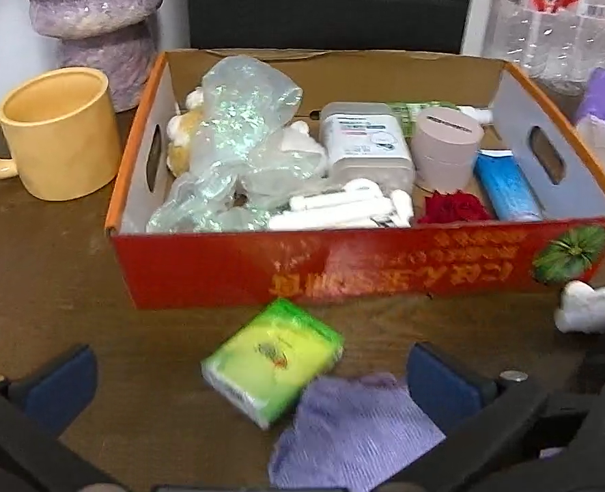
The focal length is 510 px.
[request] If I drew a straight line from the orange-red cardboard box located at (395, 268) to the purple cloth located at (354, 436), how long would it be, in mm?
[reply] 103
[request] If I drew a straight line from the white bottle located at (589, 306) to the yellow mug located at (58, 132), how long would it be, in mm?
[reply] 383
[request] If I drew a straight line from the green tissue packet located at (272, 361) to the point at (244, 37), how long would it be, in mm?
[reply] 288
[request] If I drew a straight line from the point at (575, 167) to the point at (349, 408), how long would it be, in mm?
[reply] 252
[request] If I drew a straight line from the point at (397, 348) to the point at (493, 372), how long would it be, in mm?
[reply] 61
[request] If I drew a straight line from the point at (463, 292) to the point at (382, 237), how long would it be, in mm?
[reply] 88
